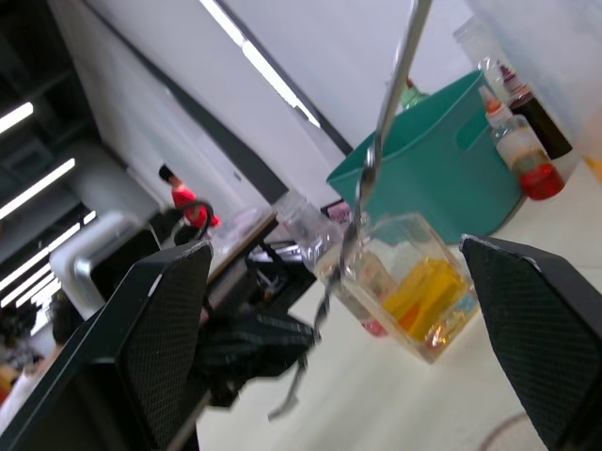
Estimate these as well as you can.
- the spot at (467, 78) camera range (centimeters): 48.9
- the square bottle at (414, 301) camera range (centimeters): 34.5
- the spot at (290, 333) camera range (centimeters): 16.2
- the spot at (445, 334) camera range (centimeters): 35.1
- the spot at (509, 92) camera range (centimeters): 46.2
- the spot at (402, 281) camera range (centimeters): 34.3
